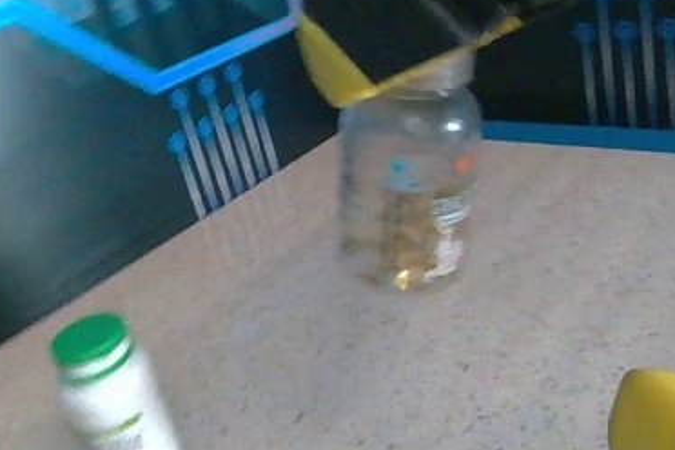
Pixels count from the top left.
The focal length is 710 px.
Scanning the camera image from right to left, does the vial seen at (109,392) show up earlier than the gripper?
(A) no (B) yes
(A)
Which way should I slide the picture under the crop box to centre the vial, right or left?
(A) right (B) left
(A)
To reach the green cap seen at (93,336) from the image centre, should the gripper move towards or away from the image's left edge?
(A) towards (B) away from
(A)
